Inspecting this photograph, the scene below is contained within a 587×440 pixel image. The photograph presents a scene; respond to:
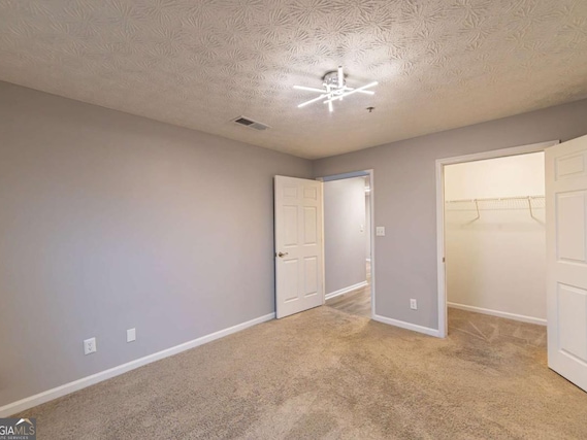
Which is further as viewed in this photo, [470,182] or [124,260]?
[470,182]

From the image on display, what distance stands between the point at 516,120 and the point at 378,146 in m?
1.47

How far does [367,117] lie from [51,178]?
2780 millimetres

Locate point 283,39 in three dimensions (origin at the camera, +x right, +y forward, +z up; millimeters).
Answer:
(-55, 1530, 1019)

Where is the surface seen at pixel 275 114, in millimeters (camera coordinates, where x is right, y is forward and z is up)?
(-164, 2615, 1014)

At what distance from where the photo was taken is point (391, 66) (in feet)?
5.88

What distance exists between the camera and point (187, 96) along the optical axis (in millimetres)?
2247

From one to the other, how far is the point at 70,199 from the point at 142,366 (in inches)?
64.8

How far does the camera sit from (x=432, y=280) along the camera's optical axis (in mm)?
3125

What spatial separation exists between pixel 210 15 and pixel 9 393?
2.84 meters

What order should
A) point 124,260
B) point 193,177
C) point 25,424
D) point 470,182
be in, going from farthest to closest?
point 470,182 → point 193,177 → point 124,260 → point 25,424

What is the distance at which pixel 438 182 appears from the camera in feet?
10.1

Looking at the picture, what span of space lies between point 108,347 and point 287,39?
283 cm

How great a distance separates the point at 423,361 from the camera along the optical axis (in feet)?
8.31

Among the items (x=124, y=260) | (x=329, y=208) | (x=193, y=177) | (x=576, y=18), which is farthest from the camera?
(x=329, y=208)

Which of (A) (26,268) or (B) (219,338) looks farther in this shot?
(B) (219,338)

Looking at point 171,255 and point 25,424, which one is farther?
point 171,255

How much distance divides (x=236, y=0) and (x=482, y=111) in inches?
94.9

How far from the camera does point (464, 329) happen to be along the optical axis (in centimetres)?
325

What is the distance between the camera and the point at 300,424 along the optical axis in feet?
5.88

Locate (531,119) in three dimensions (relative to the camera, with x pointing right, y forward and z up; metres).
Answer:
(2.27, 2.52, 0.96)

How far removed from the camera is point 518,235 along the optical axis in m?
3.55

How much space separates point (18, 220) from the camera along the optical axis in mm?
2043
